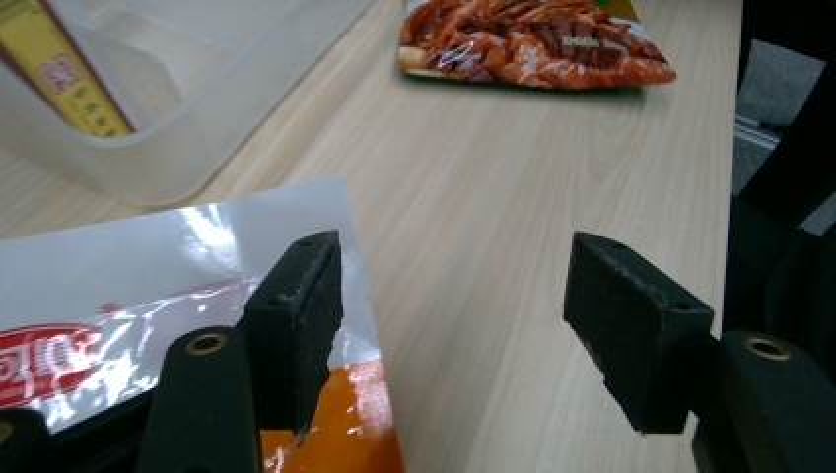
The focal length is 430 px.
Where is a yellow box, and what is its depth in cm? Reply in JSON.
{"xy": [62, 81], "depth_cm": 15.2}
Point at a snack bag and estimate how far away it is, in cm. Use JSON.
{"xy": [533, 40], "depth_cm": 24.5}
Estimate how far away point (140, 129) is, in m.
0.185
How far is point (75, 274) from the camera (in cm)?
12.9
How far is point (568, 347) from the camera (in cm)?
17.3
